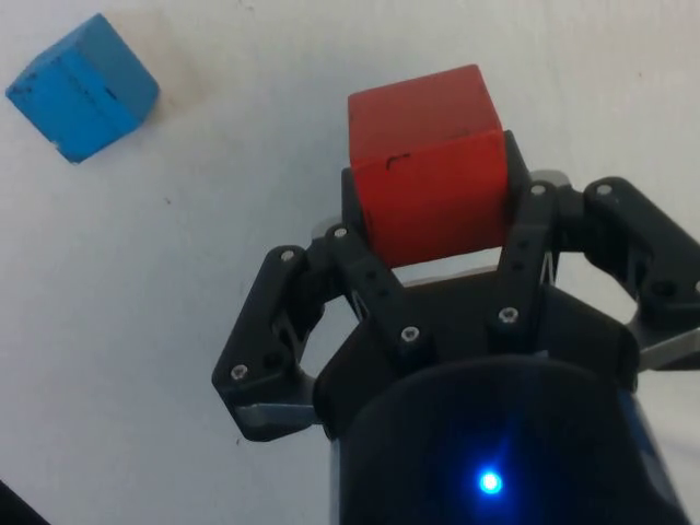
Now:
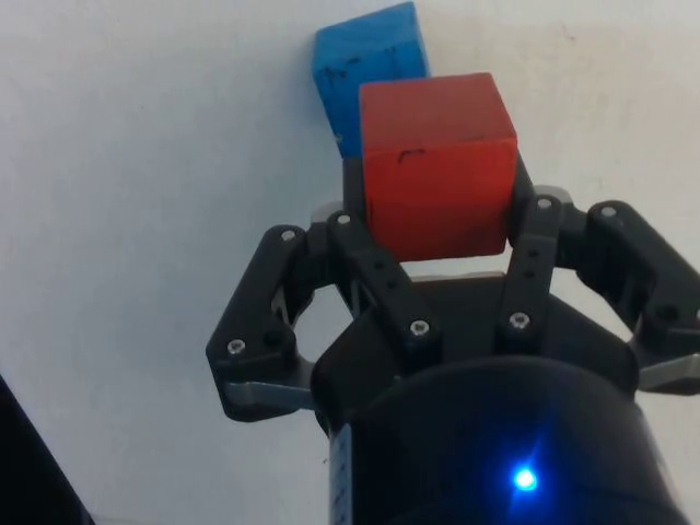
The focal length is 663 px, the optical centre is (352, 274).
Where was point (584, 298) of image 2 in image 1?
hidden
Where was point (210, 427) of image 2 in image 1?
[123, 431]
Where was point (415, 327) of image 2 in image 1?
moved
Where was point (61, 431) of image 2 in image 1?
[1, 459]
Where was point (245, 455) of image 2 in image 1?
[166, 452]
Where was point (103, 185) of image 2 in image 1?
out of view
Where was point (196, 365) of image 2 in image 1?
[83, 377]
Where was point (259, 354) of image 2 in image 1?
moved
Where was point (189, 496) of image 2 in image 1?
[137, 499]
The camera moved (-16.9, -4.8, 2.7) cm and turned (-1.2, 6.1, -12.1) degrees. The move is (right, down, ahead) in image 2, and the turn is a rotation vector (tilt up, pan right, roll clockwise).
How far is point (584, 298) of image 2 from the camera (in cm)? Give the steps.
In image 1: hidden, so can't triangulate
Estimated depth: about 44.2 cm
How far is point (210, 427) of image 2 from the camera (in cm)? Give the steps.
In image 1: (123, 431)
Lens distortion: small
Without the rotation = (123, 431) rotated by (1.2, -6.1, 12.1) degrees = (14, 362)
Parallax in x = 14 - 210 = -196 px
Pixels from centre = 14 - 352 = -338 px
Depth = (focal length * move right - pixels from centre * move ahead) / parallax = (663 * (-16.9) - (-338) * 2.7) / (-196) = (-11204.7 - (-912.6)) / (-196) = -10292.1 / (-196) = 52.5 cm
